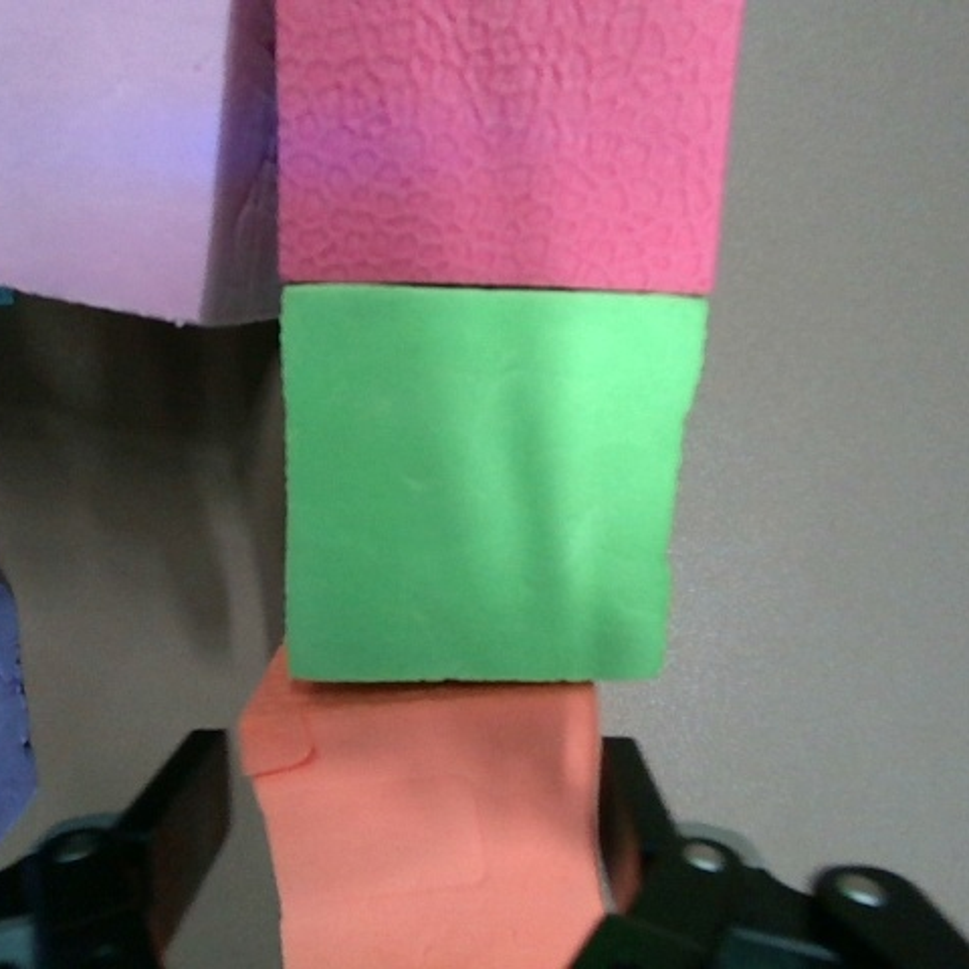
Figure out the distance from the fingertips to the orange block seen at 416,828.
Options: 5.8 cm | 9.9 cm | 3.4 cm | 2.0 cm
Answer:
3.4 cm
